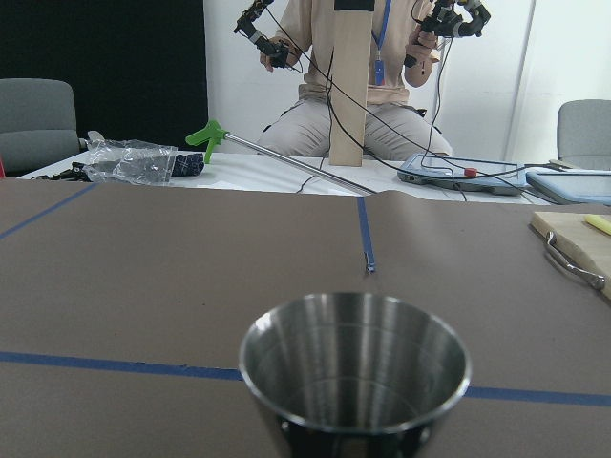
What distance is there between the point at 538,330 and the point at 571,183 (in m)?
0.836

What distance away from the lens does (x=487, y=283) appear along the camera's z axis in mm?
421

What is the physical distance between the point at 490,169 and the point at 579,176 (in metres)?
0.216

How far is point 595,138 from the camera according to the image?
6.678ft

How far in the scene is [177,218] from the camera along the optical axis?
0.554m

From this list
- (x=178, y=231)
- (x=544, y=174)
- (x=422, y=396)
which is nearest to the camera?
(x=422, y=396)

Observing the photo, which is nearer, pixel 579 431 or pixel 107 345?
pixel 579 431

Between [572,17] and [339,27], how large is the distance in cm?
181.5

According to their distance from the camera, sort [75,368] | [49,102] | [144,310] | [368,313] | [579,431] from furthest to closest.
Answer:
[49,102], [144,310], [75,368], [579,431], [368,313]

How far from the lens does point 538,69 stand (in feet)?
7.780

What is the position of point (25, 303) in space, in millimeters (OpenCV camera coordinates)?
(-233, 60, 367)

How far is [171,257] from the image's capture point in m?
0.455

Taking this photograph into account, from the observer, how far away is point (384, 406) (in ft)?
0.715

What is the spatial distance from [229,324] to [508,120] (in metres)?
2.538

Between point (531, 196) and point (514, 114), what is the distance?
5.399ft

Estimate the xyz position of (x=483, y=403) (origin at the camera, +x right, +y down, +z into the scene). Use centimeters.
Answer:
(11.1, 10.7, 27.6)

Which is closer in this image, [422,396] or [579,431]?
[422,396]

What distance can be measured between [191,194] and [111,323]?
1.083ft

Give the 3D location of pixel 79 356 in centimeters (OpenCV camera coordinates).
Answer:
(-15.7, 8.7, 30.8)

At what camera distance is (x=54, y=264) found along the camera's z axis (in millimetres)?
433

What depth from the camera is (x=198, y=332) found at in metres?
0.337

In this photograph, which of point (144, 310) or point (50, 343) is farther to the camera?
point (144, 310)

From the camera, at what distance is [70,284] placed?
39.9cm
